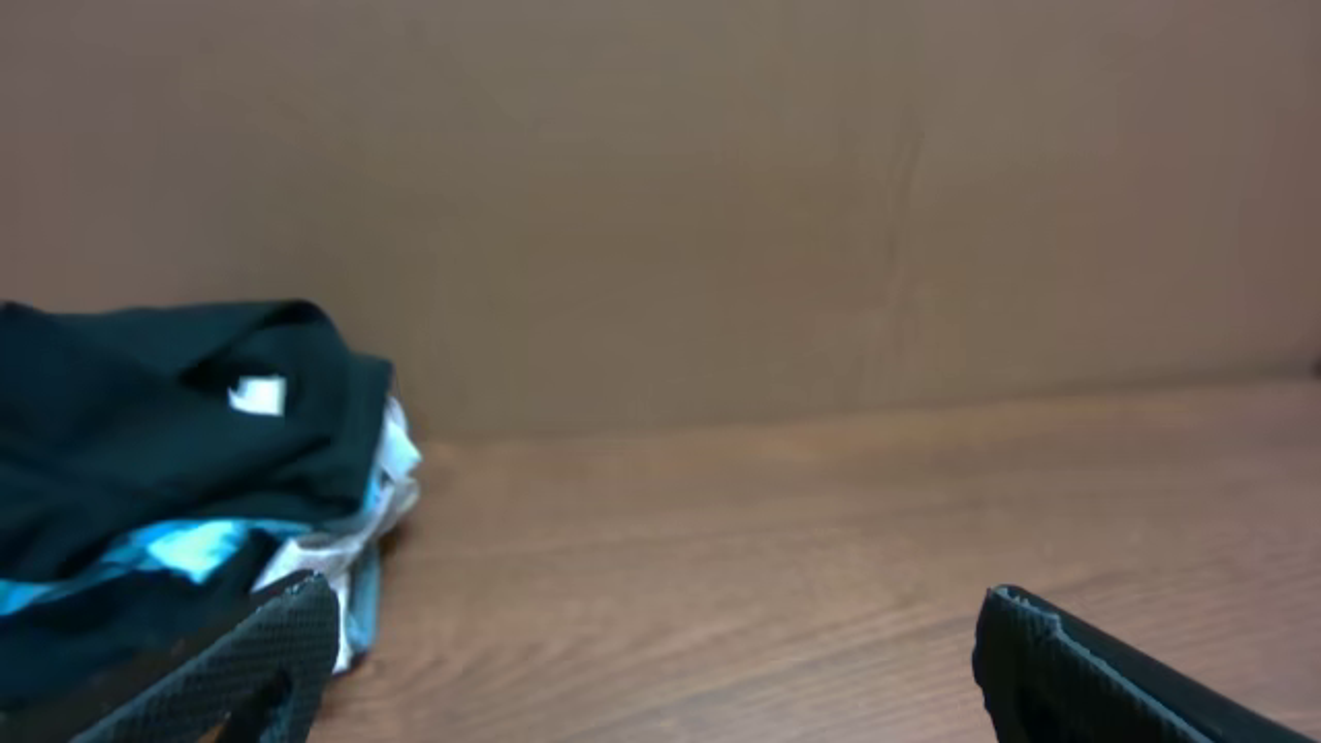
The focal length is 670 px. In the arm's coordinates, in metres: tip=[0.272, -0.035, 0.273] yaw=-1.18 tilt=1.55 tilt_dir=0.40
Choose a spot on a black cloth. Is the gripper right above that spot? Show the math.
Black cloth: at (131, 450)
Where the gripper would land: below the picture
Error right in the picture: about -0.265 m
Error up in the picture: about 0.210 m
Picture right, in the arm's axes = (cos(yaw), sin(yaw)) = (cos(-1.18), sin(-1.18)) = (0.381, -0.925)
Picture up, in the arm's axes = (-sin(yaw), cos(yaw)) = (0.925, 0.381)
Move = error right * picture right + error up * picture up = -0.265 * (0.381, -0.925) + 0.210 * (0.925, 0.381) = (0.093, 0.325) m
Goal = tip + move = (0.272, -0.035) + (0.093, 0.325) = (0.365, 0.290) m
Length of the move = sqrt(0.093^2 + 0.325^2) = 0.338 m
Lined up (within 0.02 m)? 0.338 >= 0.02, so no
